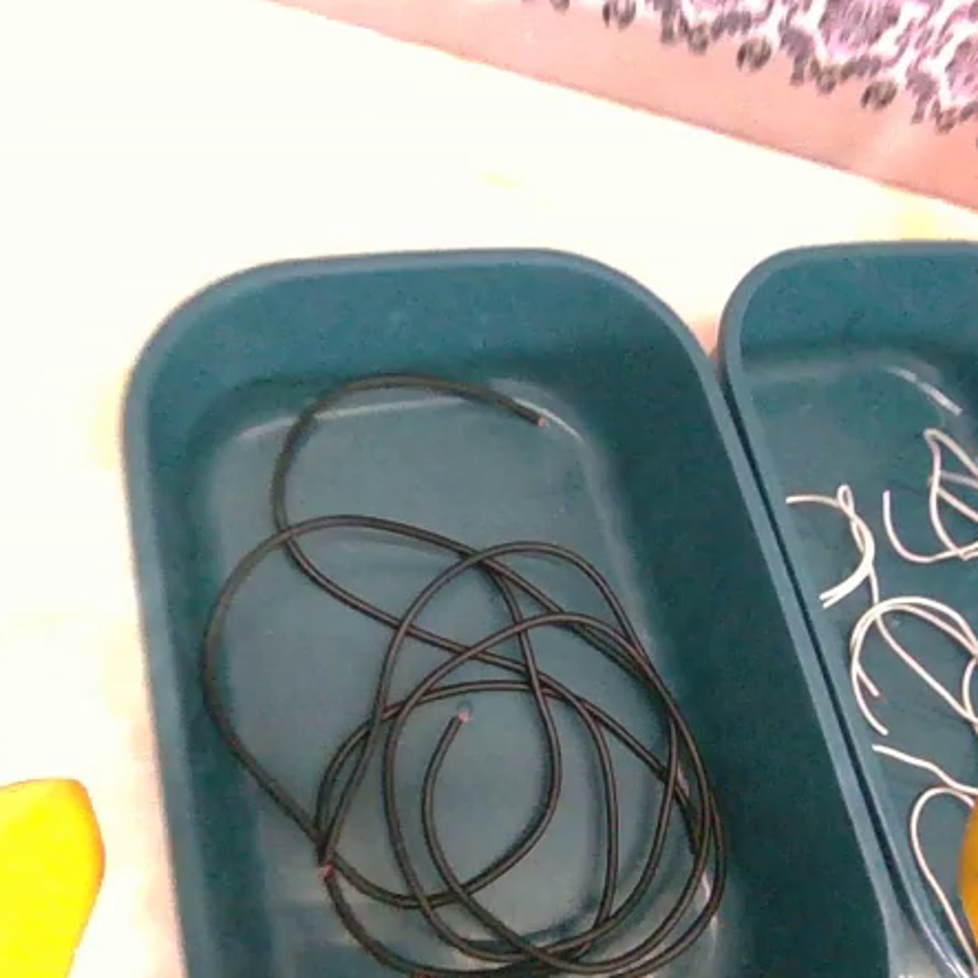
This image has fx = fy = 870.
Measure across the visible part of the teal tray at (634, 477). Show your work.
True size ≈ 16.4 cm
Edges: (153, 697), (803, 624)
Apparent size = √((803 - 153)² + (697 - 624)²) = 654 px
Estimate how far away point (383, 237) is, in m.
0.325
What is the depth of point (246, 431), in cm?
27.5
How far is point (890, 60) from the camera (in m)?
0.355
